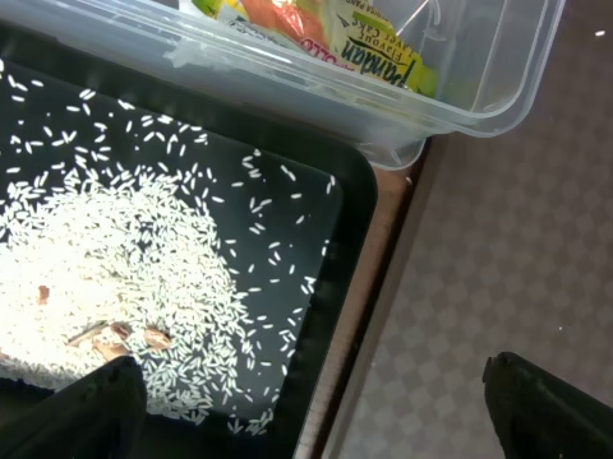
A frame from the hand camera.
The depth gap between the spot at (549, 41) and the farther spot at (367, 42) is 7.0 cm.
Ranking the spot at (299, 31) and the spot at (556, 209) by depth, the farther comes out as the spot at (556, 209).
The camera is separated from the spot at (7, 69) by 22.9 cm.
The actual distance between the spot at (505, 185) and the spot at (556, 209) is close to 4.0 cm.
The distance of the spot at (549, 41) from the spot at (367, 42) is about 9.7 cm.
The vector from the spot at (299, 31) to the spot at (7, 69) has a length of 16.3 cm.
